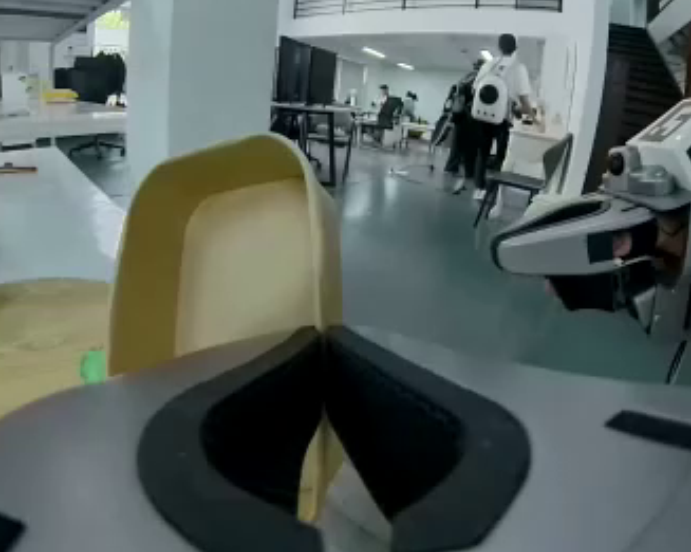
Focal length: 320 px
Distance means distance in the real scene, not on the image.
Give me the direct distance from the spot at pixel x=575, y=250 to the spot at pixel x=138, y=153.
28 in
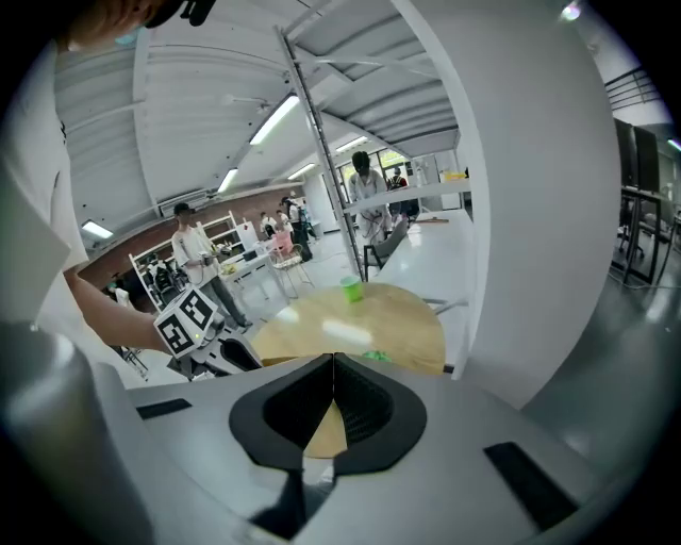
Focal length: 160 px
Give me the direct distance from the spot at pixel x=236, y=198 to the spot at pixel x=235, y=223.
29 in
